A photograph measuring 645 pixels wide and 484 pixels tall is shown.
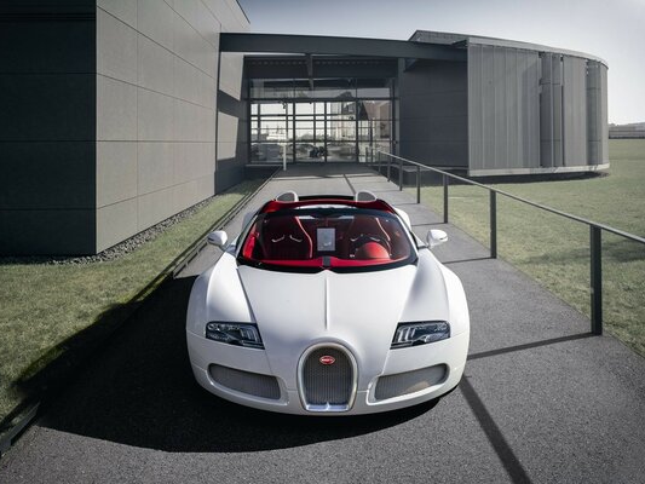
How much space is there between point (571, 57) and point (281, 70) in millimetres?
14649

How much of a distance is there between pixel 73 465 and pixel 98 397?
0.94 meters

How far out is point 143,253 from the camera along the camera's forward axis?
9.99 metres

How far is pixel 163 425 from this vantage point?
353cm

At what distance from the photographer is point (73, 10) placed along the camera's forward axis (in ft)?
29.8

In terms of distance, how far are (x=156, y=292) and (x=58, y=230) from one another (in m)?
3.49

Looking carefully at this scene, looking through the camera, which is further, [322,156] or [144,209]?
[322,156]

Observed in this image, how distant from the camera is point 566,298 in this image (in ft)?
23.3

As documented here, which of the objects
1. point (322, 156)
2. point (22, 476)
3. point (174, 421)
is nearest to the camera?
point (22, 476)

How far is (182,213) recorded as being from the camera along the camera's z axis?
16.0 meters

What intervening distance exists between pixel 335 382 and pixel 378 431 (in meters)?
0.41

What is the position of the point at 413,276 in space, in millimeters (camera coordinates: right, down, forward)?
(676, 257, 4226)

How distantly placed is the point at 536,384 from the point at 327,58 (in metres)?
28.1

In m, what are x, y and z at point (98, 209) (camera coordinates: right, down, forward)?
(-3.77, -0.54, 9.45)

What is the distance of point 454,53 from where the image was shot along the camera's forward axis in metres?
24.8

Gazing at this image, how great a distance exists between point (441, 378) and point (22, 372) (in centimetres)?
332

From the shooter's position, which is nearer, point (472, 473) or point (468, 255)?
point (472, 473)

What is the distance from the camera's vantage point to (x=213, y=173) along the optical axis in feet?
69.7

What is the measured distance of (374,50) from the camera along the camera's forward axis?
2261cm

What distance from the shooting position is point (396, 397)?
347 centimetres

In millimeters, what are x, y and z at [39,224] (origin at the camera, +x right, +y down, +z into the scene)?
(-4731, -293, 9370)

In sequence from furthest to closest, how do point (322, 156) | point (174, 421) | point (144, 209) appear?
point (322, 156) > point (144, 209) > point (174, 421)

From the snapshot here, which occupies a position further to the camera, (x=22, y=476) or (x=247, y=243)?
(x=247, y=243)
